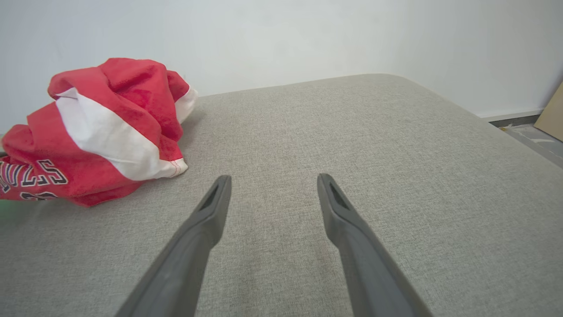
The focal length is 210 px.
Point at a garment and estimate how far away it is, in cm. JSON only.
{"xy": [105, 128], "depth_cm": 16.1}
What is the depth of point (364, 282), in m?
0.063
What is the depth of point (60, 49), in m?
0.476
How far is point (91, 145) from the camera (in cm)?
15.7
